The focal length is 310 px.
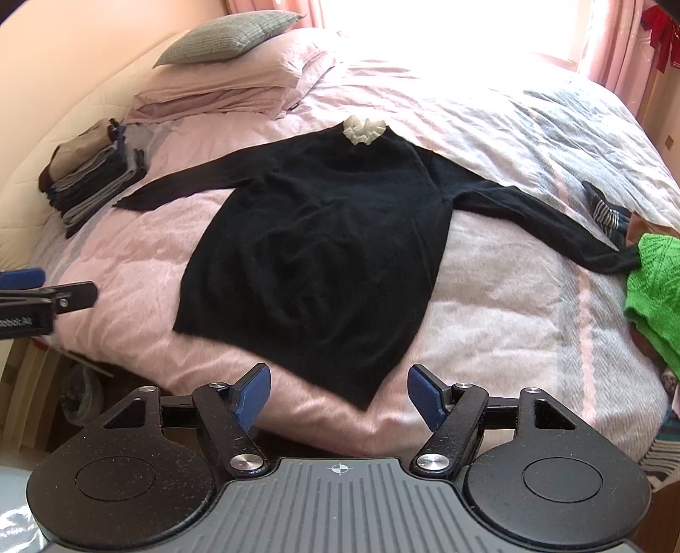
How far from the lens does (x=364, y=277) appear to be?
1.509 ft

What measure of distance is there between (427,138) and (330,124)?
245 mm

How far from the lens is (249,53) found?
736 millimetres

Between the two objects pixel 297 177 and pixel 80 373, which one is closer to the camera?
pixel 297 177

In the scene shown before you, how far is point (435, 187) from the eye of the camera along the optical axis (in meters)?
0.548

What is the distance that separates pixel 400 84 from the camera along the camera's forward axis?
2.594 feet

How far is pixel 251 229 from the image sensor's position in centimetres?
54.6

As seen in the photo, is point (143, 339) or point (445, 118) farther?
point (445, 118)

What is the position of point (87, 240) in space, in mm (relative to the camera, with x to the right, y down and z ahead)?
(-655, -131, 642)

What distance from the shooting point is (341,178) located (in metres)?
0.614

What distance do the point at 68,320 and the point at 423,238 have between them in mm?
768

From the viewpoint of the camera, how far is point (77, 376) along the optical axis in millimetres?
872

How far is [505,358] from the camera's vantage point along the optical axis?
1.201ft

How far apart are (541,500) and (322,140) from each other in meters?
0.745

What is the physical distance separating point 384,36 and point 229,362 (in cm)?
141.2

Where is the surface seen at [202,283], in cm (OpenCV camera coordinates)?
(-21.7, -1.0, 48.8)

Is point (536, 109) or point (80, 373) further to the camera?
point (80, 373)

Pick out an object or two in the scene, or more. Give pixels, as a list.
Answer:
- striped sock (606, 212)
